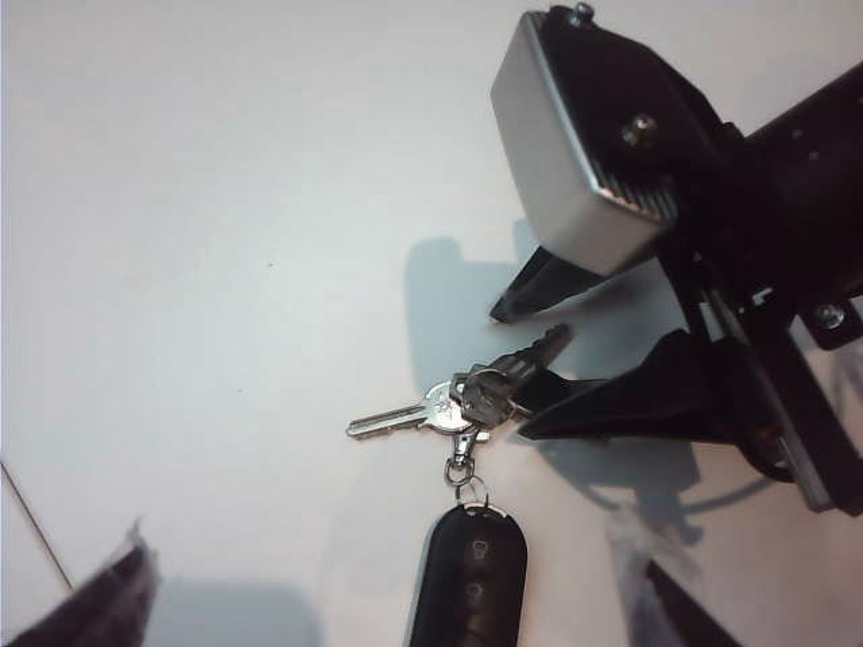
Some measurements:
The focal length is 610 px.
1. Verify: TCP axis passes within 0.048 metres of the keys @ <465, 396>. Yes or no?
No.
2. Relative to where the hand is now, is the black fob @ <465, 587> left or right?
Right.
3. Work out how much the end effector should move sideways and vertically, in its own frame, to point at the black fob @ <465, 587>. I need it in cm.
Right: 1.6 centimetres, down: 9.6 centimetres.
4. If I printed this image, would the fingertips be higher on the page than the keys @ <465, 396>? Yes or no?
No.
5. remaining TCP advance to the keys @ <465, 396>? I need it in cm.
About 13.5 centimetres.
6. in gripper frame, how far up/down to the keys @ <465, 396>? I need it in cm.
Down: 6.4 centimetres.
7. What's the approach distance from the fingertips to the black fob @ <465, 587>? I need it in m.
About 0.072 metres.
